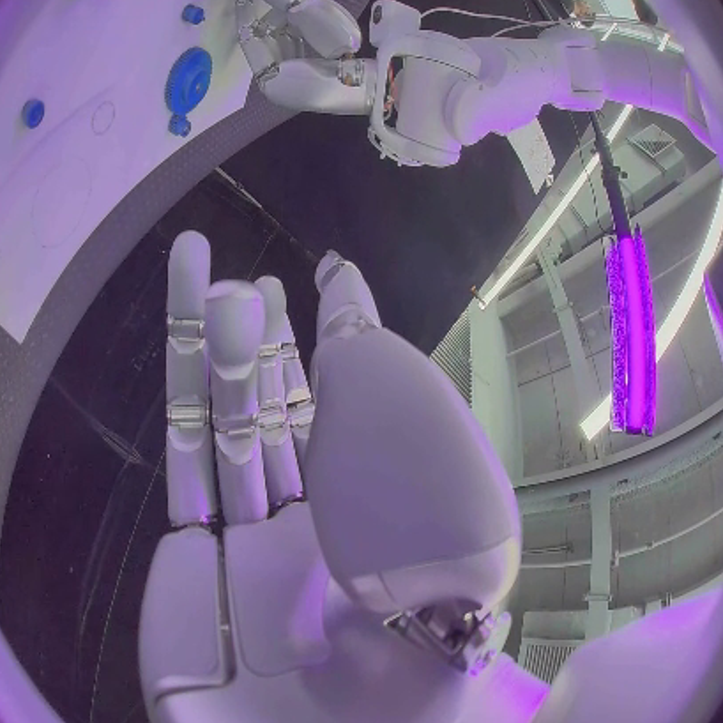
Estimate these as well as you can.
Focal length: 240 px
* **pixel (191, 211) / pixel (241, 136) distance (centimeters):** 56.5
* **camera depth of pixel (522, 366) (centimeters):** 264.3
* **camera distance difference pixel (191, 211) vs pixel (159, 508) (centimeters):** 17.8
